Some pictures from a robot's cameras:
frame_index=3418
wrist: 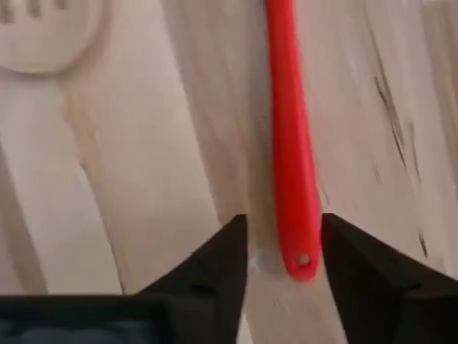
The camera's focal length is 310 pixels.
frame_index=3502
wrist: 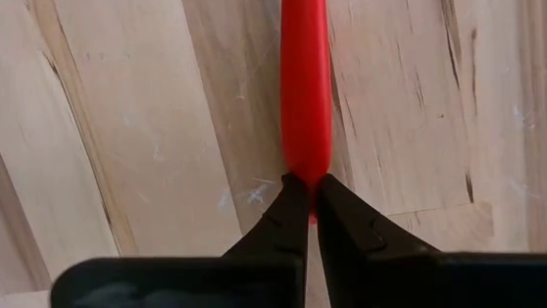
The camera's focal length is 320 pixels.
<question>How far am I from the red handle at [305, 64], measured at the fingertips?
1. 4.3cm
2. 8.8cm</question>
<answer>1</answer>
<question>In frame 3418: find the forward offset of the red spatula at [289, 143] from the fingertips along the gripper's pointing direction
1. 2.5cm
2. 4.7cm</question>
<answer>1</answer>
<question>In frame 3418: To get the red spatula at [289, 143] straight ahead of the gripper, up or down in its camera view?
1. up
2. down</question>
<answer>1</answer>
